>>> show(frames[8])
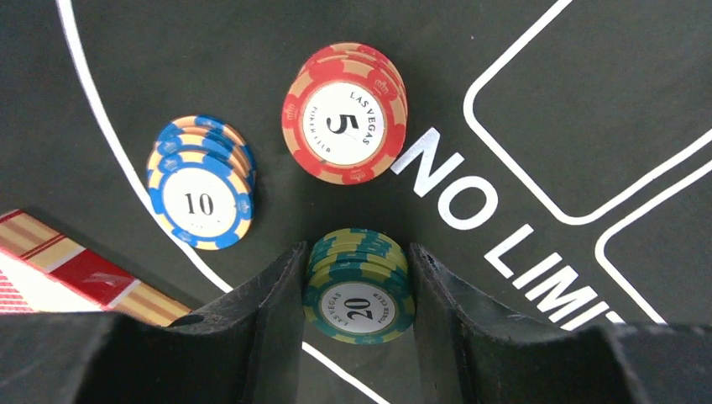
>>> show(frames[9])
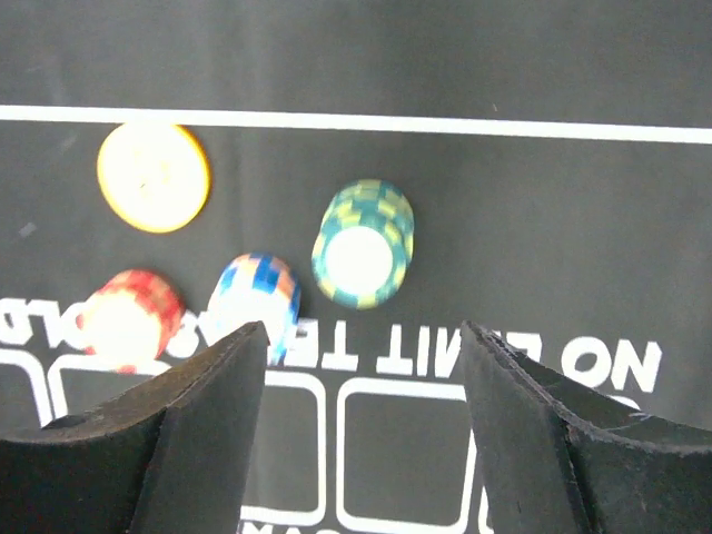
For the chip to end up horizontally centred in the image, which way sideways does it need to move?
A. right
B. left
A
